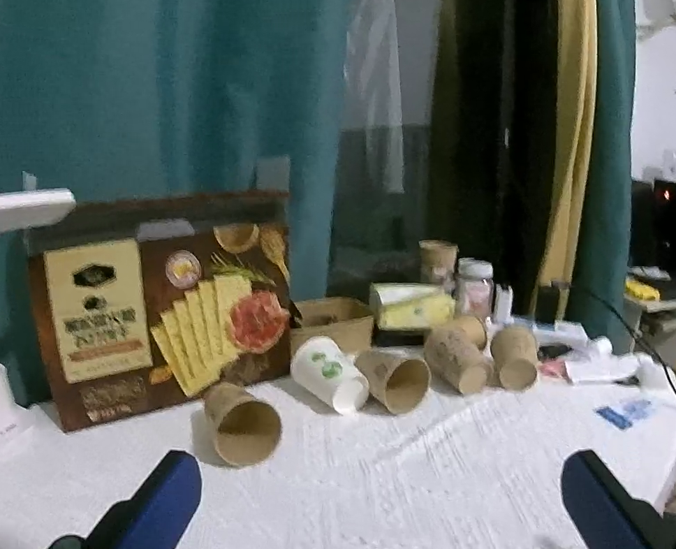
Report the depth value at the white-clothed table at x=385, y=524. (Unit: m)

0.318 meters.

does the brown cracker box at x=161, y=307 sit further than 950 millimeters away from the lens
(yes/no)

No.

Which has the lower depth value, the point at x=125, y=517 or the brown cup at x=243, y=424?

The point at x=125, y=517.

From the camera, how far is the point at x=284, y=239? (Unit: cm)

55.1 centimeters.

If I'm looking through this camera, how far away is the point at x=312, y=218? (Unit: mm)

663 millimeters.

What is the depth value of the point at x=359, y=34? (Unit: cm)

127.4 centimeters.

